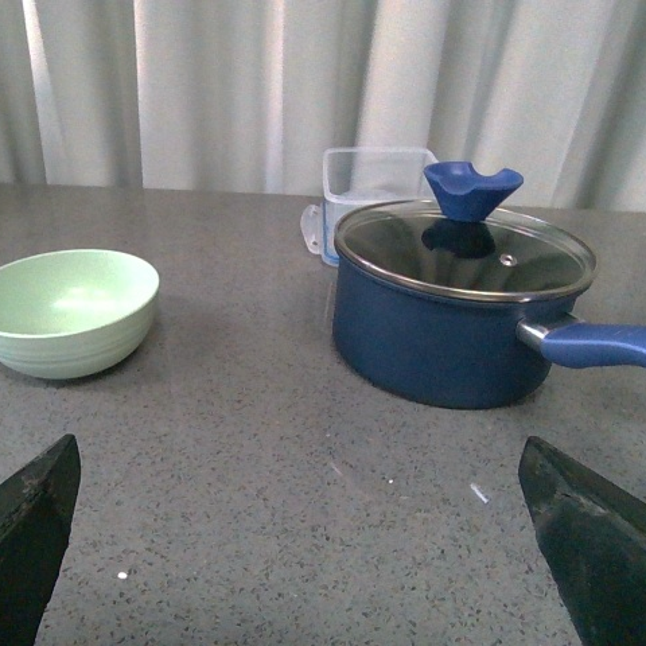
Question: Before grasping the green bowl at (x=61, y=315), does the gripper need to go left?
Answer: yes

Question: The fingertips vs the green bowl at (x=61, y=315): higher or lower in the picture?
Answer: The fingertips are lower in the picture.

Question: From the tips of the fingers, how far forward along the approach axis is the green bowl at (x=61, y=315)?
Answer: Roughly 30.9 cm ahead of the tips.

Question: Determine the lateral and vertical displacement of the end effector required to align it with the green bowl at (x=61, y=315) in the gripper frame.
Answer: The gripper should go 16.0 cm left and 14.0 cm down.

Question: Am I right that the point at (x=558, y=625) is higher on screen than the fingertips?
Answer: No.

